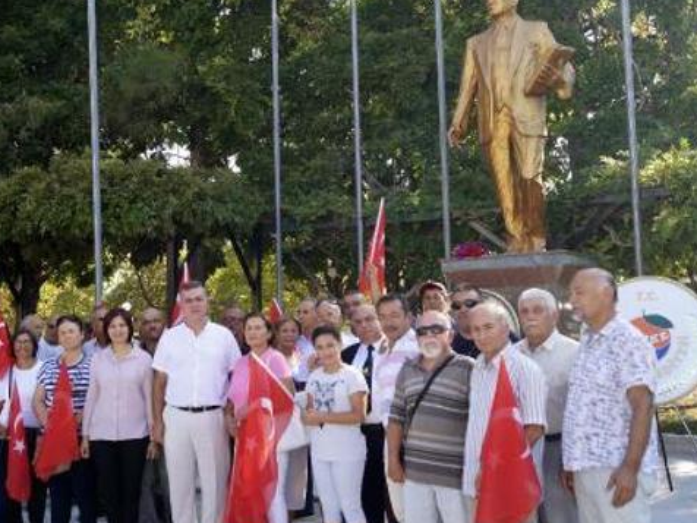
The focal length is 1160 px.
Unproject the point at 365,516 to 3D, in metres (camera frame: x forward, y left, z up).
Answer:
(7.23, -0.10, -1.59)

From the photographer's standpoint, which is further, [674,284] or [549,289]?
[549,289]

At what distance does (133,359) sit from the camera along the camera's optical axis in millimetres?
7480

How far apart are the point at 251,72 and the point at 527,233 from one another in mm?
10101

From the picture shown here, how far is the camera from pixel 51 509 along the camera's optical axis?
796 cm

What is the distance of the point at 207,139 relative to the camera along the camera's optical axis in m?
21.8

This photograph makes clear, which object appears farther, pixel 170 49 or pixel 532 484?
pixel 170 49

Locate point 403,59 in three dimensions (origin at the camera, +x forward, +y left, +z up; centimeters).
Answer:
(1997, -94, 347)

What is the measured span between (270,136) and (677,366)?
47.6 feet

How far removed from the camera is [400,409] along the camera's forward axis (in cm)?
586

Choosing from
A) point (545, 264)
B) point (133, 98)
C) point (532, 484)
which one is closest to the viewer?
point (532, 484)

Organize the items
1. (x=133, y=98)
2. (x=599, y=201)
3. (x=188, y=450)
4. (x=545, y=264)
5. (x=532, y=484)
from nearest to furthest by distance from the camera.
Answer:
(x=532, y=484), (x=188, y=450), (x=545, y=264), (x=599, y=201), (x=133, y=98)

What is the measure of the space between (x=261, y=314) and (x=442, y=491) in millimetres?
2108

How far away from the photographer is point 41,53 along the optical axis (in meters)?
21.0

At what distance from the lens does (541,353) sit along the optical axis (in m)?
5.61

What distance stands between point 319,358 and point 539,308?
1.87 meters

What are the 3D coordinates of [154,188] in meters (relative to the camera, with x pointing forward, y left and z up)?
(15.88, 2.68, 1.01)

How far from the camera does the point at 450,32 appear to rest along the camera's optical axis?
20.1 meters

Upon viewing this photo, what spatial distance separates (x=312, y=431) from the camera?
22.9 ft

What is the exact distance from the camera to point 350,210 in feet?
57.5

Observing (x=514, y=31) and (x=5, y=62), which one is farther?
(x=5, y=62)

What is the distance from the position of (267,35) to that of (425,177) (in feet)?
14.0

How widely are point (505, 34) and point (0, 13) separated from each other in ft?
44.0
